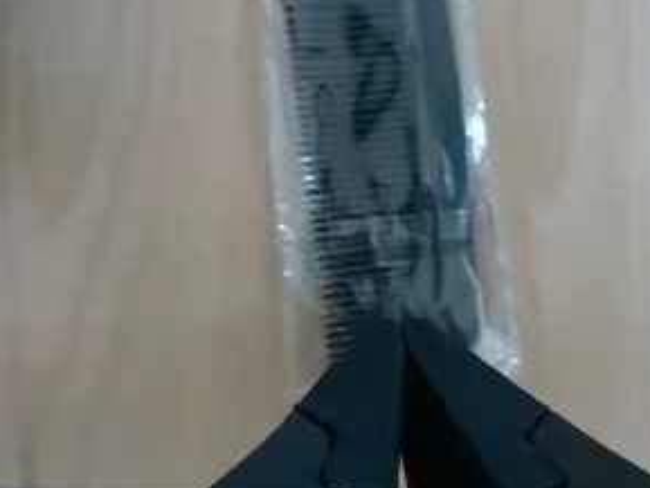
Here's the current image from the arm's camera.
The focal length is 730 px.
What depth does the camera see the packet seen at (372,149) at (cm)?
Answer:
12.5 cm.
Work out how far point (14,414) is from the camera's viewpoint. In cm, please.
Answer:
11.5 cm.
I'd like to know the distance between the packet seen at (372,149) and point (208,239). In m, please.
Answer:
0.032 m.
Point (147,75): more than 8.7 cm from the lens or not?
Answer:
Yep.
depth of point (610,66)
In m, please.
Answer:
0.140 m.
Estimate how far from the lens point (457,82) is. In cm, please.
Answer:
12.9 cm.
